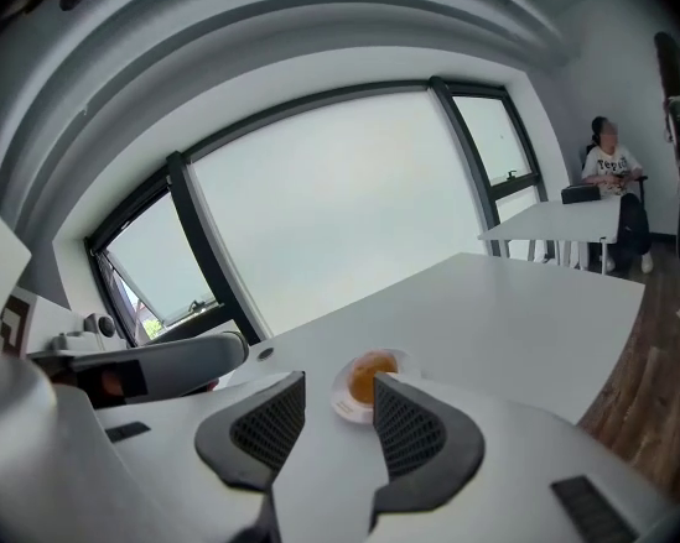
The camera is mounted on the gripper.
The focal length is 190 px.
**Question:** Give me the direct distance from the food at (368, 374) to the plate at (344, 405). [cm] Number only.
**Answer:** 6.5

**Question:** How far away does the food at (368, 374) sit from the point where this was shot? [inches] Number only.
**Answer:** 10.1

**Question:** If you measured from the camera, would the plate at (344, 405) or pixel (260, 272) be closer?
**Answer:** plate at (344, 405)

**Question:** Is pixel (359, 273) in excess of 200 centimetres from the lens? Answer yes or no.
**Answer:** no

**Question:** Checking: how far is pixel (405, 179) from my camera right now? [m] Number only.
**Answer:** 1.005

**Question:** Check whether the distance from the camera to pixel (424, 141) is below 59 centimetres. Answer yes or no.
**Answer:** no

